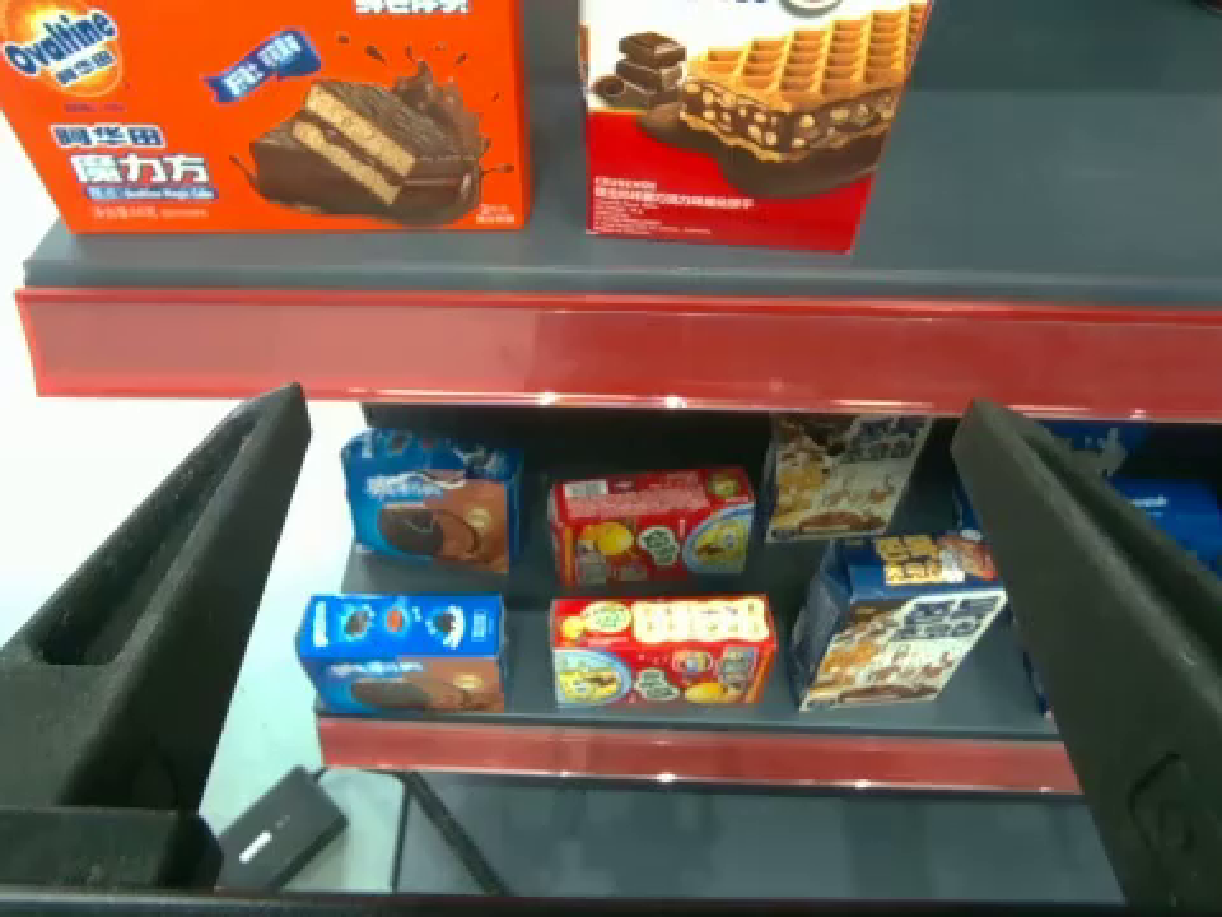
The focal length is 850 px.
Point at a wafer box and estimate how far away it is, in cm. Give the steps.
Pixel: (744, 90)
Endpoints: (589, 126), (892, 126)
Apparent span = 892 - 589 = 303 px
Real span: about 8.6 cm
Depth = focal length * real span / apparent span = 850 * 8.6 / 303 = 24.1 cm
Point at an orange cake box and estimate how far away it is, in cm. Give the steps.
Pixel: (250, 115)
Endpoints: (6, 115), (523, 115)
Apparent span = 523 - 6 = 517 px
Real span: about 15.7 cm
Depth = focal length * real span / apparent span = 850 * 15.7 / 517 = 25.8 cm
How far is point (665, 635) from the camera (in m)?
0.52
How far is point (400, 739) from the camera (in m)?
0.57
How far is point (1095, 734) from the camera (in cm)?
9.4
